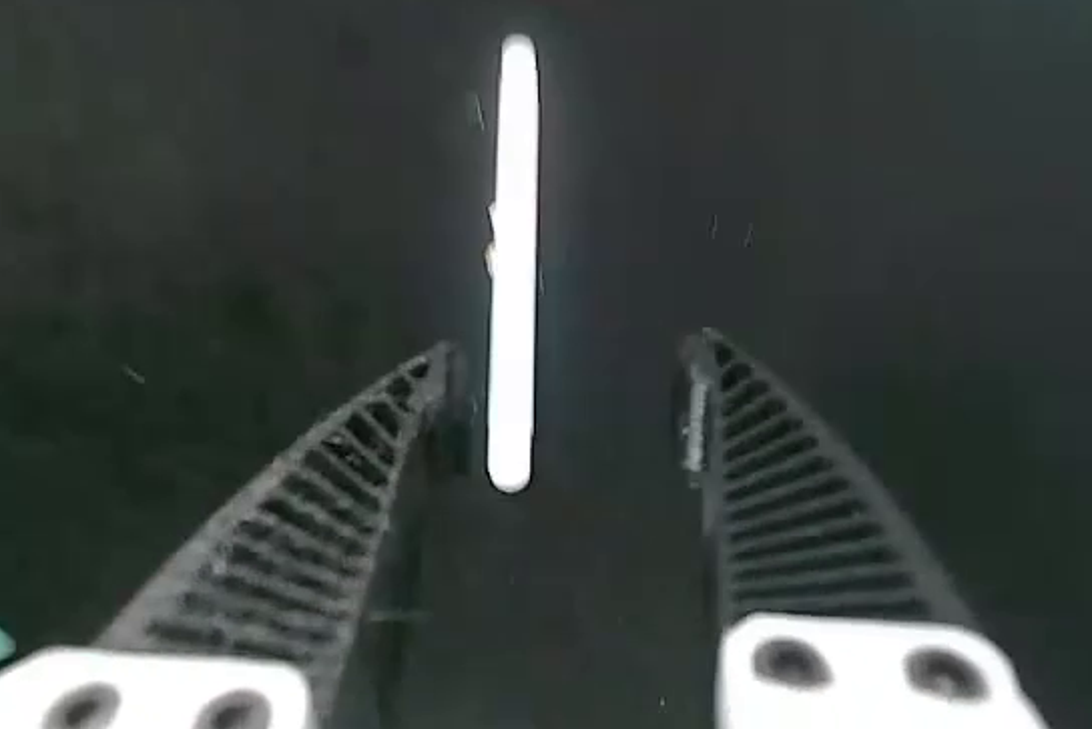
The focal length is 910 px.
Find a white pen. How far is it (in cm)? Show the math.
Pixel: (514, 264)
Edge pixels: (486, 263), (536, 264)
Apparent span = √((536 − 486)² + (264 − 263)²) = 50 px
Actual span ≈ 1.6 cm
Distance from the camera = focal length × actual span ÷ apparent span = 910 × 1.6 ÷ 50 = 29.1 cm
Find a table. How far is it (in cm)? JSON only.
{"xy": [962, 145], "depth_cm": 33.1}
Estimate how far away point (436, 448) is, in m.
0.12
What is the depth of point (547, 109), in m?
0.31
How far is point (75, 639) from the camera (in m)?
0.22
